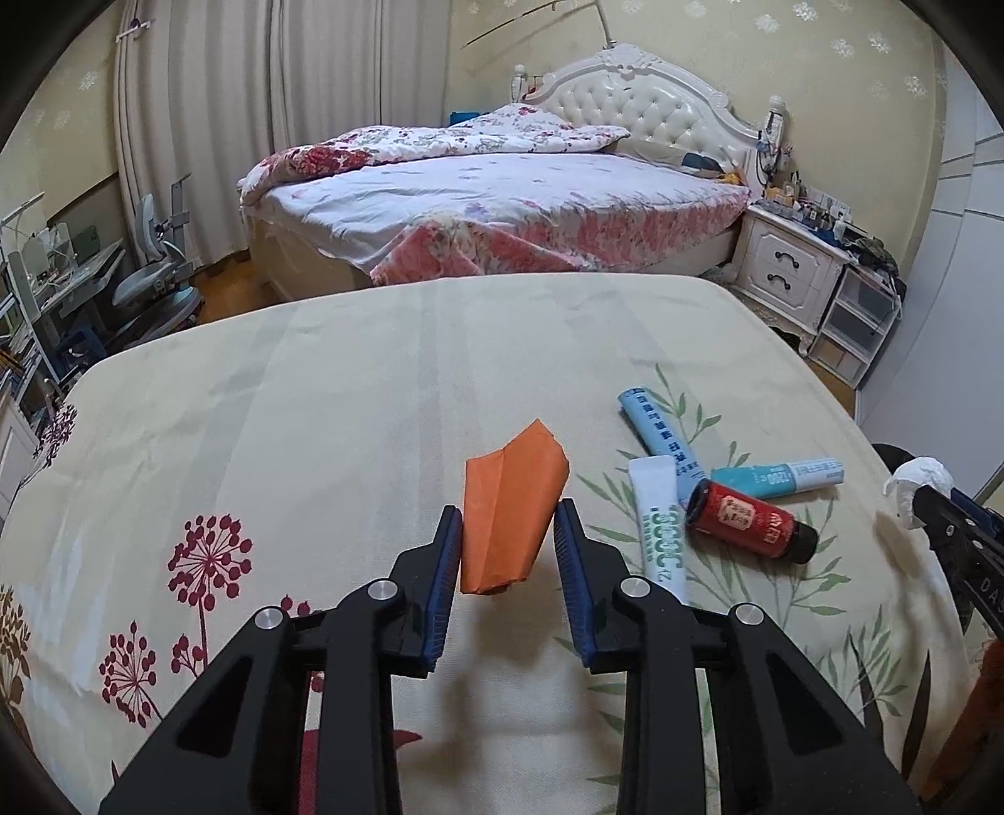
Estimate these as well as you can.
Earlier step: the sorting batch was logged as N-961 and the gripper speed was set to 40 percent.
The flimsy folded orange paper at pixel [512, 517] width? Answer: Roughly 30 mm
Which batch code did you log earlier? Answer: The batch was logged as N-961.
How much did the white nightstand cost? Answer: I can't tell what the nightstand cost from a photo.
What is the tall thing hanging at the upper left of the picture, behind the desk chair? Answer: It is a long, pale grey-beige curtain.
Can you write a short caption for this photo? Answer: A robot gripper works above a patterned tablecloth in a bedroom, with a few tubes lying nearby.
